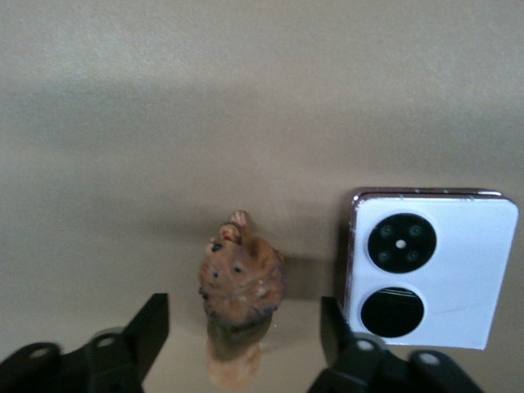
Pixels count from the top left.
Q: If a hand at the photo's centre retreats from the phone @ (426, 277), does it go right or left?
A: left
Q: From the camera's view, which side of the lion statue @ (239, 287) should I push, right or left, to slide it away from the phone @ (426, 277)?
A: right
